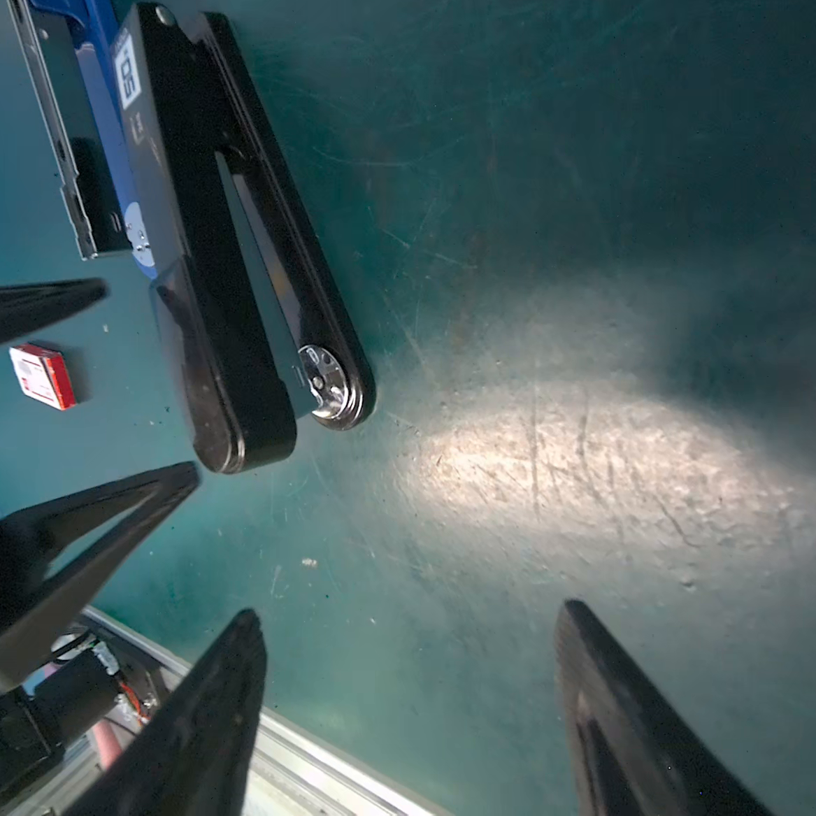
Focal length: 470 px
**A horizontal line sweeps up the photo from the bottom edge. Which of the staples at (x=42, y=375) or the opened black stapler at (x=192, y=196) does it touch first?**
The staples

**To drag the staples at (x=42, y=375) toward the middle of the image, which side of it do you hold, right or left?**
Right

**If a scanner swept across the photo starting from its left edge, which would it reach first, the opened black stapler at (x=192, y=196) or the staples at (x=42, y=375)?**
The staples

**If the staples at (x=42, y=375) were put where the opened black stapler at (x=192, y=196) is and the opened black stapler at (x=192, y=196) where the staples at (x=42, y=375) is, would the opened black stapler at (x=192, y=196) be moving away from the camera?**
Yes

**Was the camera aimed too far right to have the opened black stapler at (x=192, y=196) centred?**
Yes

**Suppose you tipped the photo onto its side so its top edge faced right. Which of the staples at (x=42, y=375) or the opened black stapler at (x=192, y=196) would sit nearer the right edge?**
The opened black stapler

